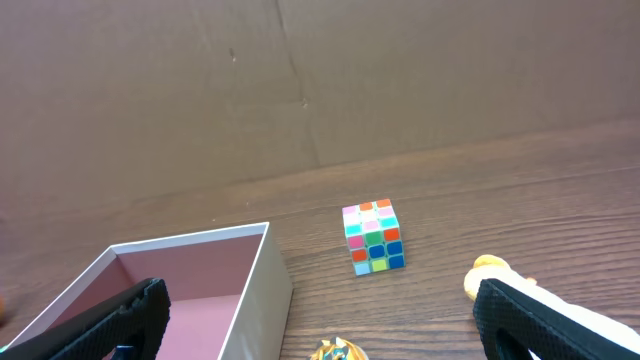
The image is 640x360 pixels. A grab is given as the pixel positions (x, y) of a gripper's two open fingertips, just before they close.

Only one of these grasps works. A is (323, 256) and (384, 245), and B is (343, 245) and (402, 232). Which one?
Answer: B

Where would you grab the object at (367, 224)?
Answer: [[339, 244], [406, 232]]

